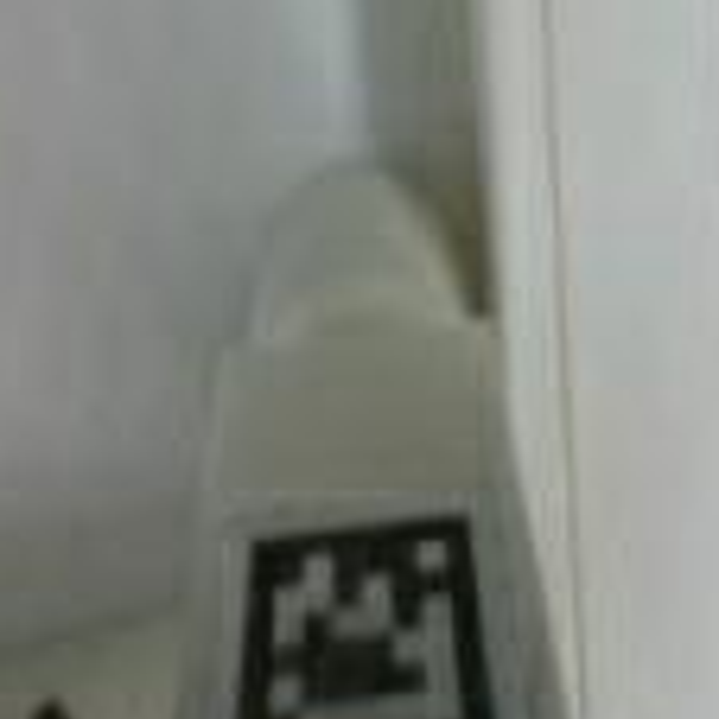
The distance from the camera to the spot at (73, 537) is 0.155 metres.
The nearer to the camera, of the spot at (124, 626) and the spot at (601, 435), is the spot at (601, 435).
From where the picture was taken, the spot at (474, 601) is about 0.087 metres away.
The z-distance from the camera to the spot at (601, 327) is 0.122 metres.
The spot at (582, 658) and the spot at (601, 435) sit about 0.018 metres from each other.
